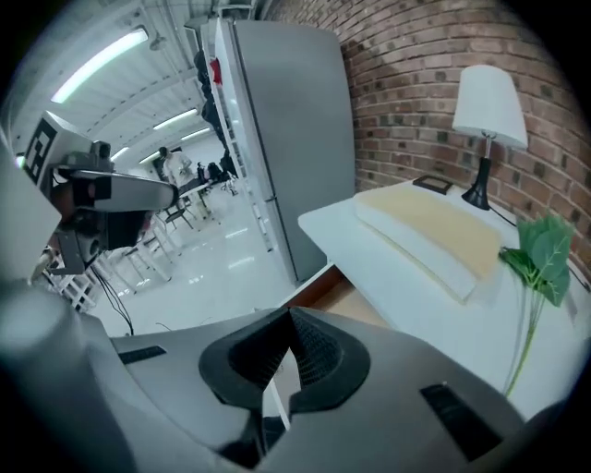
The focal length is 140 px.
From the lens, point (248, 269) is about 124.7 centimeters away.
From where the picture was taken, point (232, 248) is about 154.9 centimeters away.
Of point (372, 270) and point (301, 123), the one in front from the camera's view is point (372, 270).
